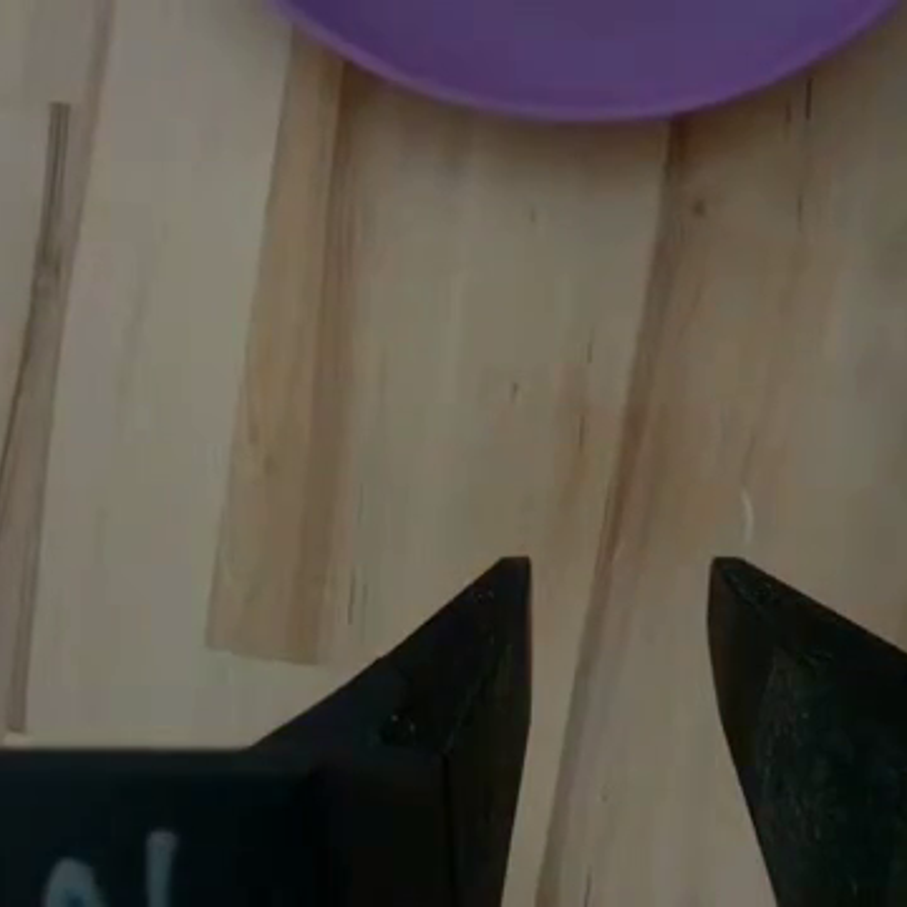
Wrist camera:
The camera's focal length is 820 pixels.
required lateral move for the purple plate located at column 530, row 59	Left
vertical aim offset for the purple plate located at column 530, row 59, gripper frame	Up: 7.8 centimeters
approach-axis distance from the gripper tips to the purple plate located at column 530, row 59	10.6 centimeters
